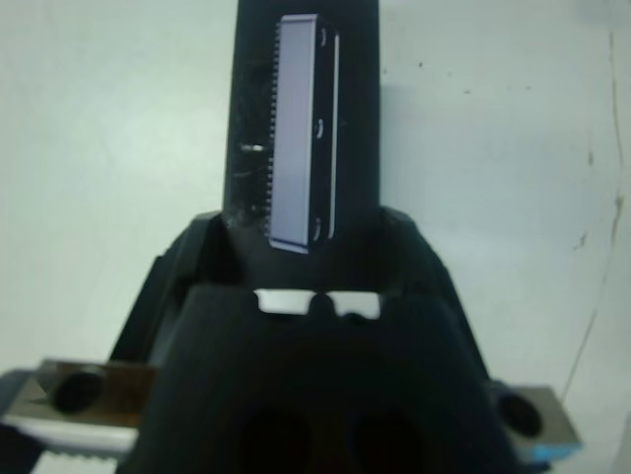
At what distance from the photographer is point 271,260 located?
0.10 m

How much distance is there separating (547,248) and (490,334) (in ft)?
0.20

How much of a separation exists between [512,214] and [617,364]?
12.8cm

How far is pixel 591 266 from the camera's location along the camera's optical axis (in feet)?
0.58

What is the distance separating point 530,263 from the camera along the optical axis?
6.95 inches

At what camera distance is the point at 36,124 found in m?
0.18

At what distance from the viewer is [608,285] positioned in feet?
0.58

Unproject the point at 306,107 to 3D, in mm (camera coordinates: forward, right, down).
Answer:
(94, 3, -43)

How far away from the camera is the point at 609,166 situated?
0.557ft

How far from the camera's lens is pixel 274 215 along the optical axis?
9.7 centimetres

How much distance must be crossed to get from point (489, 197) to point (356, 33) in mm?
127

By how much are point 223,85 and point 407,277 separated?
6.14 inches

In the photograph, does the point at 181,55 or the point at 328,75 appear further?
the point at 181,55

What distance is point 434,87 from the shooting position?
0.555ft

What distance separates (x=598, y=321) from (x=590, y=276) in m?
0.03

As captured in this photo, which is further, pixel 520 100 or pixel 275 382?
pixel 520 100

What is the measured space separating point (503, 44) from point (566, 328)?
0.579 ft

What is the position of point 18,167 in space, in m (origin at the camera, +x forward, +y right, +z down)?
(0.179, -0.175, -0.045)

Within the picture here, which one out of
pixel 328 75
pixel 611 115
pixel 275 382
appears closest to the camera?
pixel 275 382

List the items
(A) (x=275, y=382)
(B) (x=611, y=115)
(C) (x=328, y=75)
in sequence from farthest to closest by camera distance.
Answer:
1. (B) (x=611, y=115)
2. (C) (x=328, y=75)
3. (A) (x=275, y=382)

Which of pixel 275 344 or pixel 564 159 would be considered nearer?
pixel 275 344

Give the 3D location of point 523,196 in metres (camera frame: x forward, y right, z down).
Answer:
(0.173, 0.134, -0.025)

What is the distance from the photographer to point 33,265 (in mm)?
183
